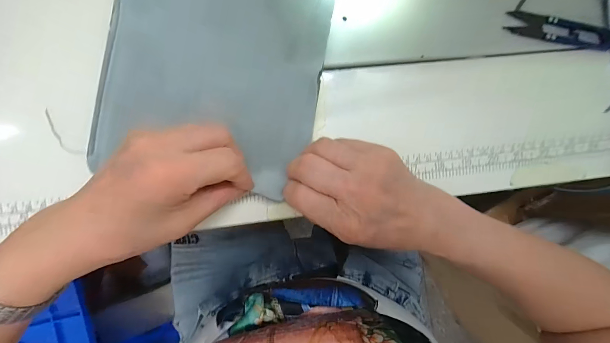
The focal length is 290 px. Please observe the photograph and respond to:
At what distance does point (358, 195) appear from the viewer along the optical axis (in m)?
0.186

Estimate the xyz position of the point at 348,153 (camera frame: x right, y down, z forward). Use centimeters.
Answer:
(3.0, -1.2, 19.5)

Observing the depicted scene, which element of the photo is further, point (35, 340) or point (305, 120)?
point (35, 340)

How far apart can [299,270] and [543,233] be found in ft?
1.374

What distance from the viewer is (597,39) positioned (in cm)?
25.3

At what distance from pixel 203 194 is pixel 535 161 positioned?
288mm

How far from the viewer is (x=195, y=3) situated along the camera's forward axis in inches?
8.73

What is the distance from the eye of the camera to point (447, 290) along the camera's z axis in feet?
3.425

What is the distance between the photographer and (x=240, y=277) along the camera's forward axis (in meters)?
0.377

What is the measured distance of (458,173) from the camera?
25.6 centimetres

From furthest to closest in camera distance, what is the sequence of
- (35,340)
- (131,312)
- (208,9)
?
1. (131,312)
2. (35,340)
3. (208,9)

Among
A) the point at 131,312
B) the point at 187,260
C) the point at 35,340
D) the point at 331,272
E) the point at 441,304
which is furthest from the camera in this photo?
the point at 441,304

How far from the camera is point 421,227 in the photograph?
0.209 meters

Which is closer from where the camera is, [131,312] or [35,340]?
[35,340]

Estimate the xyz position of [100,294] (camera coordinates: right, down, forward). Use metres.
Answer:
(-0.556, 0.336, 0.808)

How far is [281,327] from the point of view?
234mm

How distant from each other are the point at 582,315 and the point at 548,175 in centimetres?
11.8

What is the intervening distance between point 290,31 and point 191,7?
0.076 meters

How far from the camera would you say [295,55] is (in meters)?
0.231

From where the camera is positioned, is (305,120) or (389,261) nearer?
(305,120)

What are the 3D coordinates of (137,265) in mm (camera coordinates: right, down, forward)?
(-484, 272, 857)

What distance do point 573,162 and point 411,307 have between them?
0.858ft

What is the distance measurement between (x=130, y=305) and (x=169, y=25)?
906 mm
